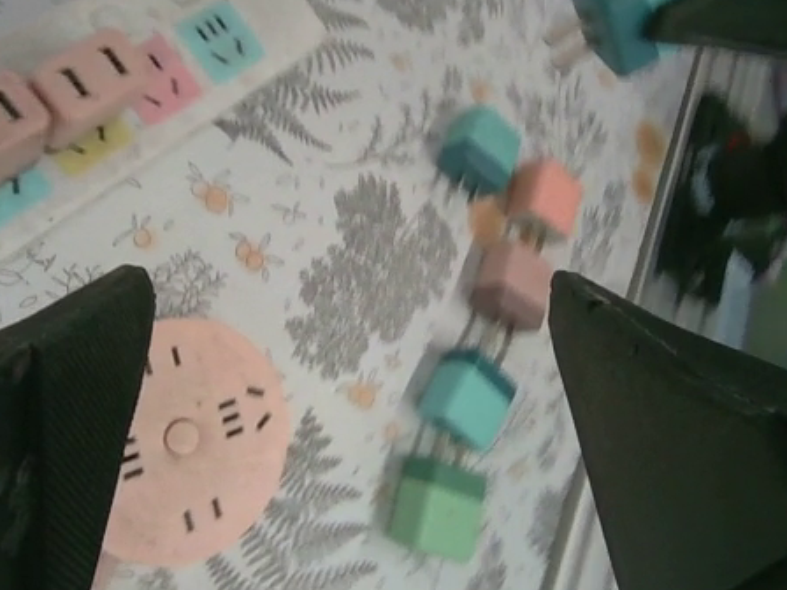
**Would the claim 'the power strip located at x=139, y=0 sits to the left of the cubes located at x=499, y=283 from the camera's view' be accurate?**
yes

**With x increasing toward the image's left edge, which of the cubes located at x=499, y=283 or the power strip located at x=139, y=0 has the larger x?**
the power strip

